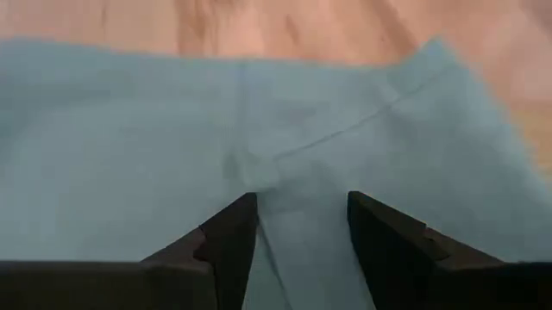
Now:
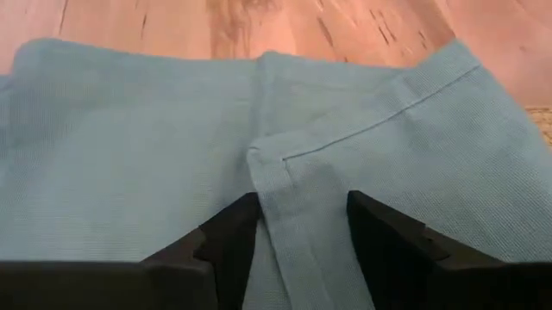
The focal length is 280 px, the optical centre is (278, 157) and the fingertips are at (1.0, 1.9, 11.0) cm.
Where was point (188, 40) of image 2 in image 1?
[154, 35]
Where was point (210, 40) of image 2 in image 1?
[176, 34]
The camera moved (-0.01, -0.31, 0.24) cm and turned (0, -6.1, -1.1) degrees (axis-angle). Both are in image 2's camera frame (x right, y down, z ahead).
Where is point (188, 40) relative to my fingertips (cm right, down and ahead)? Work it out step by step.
Same point in image 1: (154, 35)
Lens distortion: small
Corrected for the turn = (154, 35) rotated by (0, 6.1, 1.1) degrees = (190, 38)
Shift in x = 190 − 188 = 2 px, too small to triangulate
Estimated depth ≈ 14.6 cm
Right of the camera = (x − centre x) × depth ÷ focal length = (188 − 278) × 14.6 ÷ 280 = -4.7 cm
Down from the camera = (y − centre y) × depth ÷ focal length = (40 − 157) × 14.6 ÷ 280 = -6.1 cm
Offset = (right, down, depth) − fingertips = (-4.7, -6.1, 14.6) − (1.0, 1.9, 11.0) = (-5.7, -8.0, 3.6) cm
Between the fingers? no
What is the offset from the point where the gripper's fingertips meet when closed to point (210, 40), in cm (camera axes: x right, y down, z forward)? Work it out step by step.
Same point in image 1: (176, 34)
Lens distortion: small
Corrected for the turn = (176, 34) rotated by (0, 6.1, 1.1) degrees = (211, 36)
Shift in y = 36 − 40 = -4 px, too small to triangulate
Estimated depth ≈ 14.6 cm
Right of the camera = (x − centre x) × depth ÷ focal length = (210 − 278) × 14.6 ÷ 280 = -3.5 cm
Down from the camera = (y − centre y) × depth ÷ focal length = (40 − 157) × 14.6 ÷ 280 = -6.1 cm
Offset = (right, down, depth) − fingertips = (-3.5, -6.1, 14.6) − (1.0, 1.9, 11.0) = (-4.5, -8.0, 3.6) cm
Between the fingers? no
